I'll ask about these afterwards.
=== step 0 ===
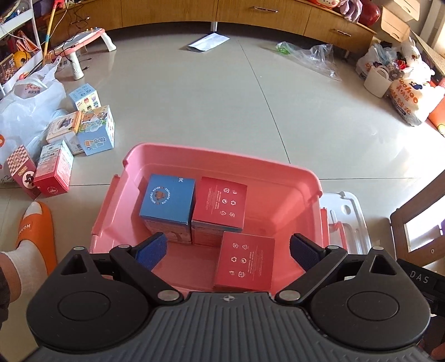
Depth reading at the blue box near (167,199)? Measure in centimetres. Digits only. 27.9
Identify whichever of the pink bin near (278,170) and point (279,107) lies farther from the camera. point (279,107)
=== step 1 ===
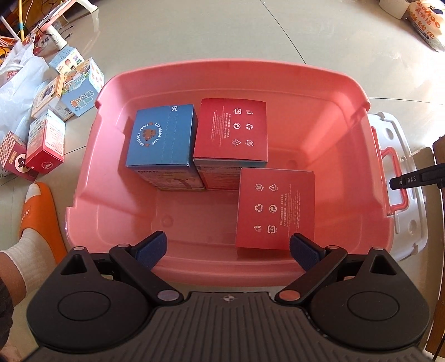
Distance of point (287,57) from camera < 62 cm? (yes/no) yes
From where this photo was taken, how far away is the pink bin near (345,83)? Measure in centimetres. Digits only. 16.8
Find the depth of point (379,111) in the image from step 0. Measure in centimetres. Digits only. 79.5
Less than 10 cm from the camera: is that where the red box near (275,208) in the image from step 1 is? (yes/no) no
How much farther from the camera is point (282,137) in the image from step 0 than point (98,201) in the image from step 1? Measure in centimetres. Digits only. 38.0
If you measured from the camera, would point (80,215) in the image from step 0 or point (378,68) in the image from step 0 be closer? point (80,215) in the image from step 0
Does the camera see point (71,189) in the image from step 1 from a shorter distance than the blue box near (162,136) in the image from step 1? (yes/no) no
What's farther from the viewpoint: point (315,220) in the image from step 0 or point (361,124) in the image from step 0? point (361,124) in the image from step 0
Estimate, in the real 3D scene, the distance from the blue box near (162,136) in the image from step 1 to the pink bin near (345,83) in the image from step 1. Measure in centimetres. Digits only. 19.7
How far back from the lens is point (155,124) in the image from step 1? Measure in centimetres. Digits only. 20.4
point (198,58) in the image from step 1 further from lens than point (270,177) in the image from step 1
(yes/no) yes
